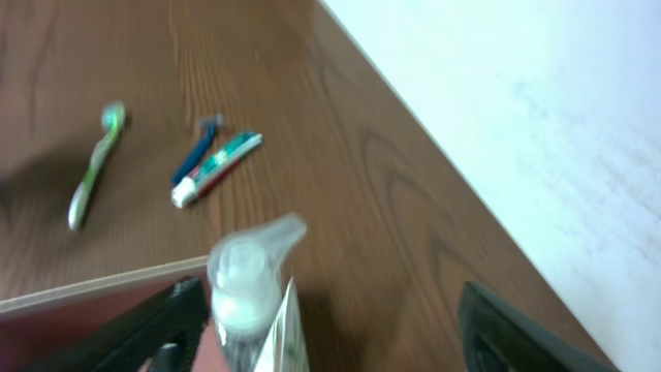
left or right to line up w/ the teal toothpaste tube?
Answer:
left
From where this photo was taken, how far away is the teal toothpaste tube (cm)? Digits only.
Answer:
38.3
